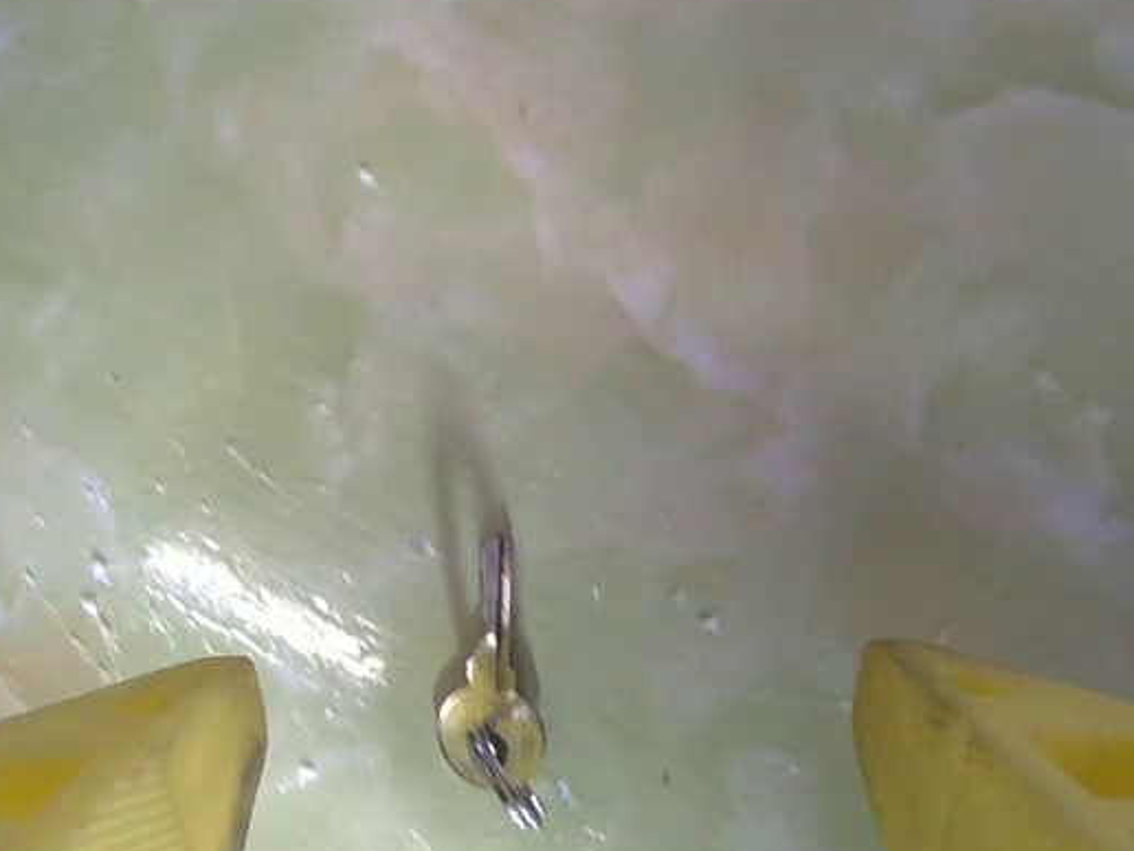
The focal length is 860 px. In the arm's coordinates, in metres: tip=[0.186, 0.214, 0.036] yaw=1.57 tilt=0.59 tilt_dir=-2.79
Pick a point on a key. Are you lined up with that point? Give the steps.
Key: pixel (491, 695)
Going straight down, the gripper lands at: (600, 640)
Gap right in the image ≈ -0.016 m
Gap up in the image ≈ -0.008 m
Image right, in the arm's axes = (cos(yaw), sin(yaw)) = (cos(1.57), sin(1.57)) = (0.001, 1.000)
Image up, in the arm's axes = (-sin(yaw), cos(yaw)) = (-1.000, 0.001)
Move = gap right · image right + gap up · image up = -0.016 · (0.001, 1.000) + (-0.008) · (-1.000, 0.001) = (0.008, -0.016) m
Goal = tip + move = (0.186, 0.214) + (0.008, -0.016) = (0.194, 0.198) m
Length of the move = √(0.008² + (-0.016)²) = 0.018 m
Lined up (within 0.02 m)? 0.018 < 0.02, so yes
